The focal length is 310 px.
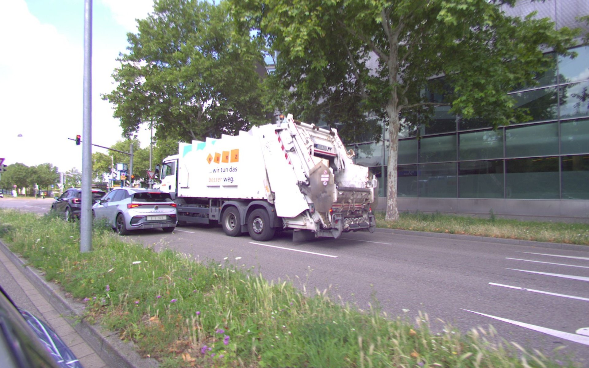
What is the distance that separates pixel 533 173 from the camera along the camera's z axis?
18055mm

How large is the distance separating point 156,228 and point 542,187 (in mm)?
20636

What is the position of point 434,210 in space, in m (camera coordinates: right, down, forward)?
(3.82, 0.71, 8.08)

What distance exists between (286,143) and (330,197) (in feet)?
6.87

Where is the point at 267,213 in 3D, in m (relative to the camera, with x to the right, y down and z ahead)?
(-0.67, 0.91, 9.25)

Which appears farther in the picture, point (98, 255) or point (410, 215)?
point (410, 215)

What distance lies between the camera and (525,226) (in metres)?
12.4

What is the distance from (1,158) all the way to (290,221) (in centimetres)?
1556

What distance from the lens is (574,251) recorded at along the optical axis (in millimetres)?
8559

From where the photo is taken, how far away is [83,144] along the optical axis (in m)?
24.1

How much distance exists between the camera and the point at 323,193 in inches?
302

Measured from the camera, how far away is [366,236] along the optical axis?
23.0 ft

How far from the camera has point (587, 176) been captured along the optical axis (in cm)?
1655

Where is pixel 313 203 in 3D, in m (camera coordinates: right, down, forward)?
(0.67, 0.57, 8.72)

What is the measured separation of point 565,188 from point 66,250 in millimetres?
22759

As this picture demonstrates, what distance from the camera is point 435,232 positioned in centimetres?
712

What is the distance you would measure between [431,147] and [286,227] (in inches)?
318

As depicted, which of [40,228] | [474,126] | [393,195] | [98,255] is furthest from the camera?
[474,126]

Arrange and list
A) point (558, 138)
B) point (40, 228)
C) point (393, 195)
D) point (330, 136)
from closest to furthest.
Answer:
point (393, 195) < point (330, 136) < point (40, 228) < point (558, 138)

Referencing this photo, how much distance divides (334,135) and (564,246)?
7.56 metres

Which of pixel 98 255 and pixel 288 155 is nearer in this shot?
pixel 98 255

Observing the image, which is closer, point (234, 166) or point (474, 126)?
point (234, 166)

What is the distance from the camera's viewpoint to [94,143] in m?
25.2
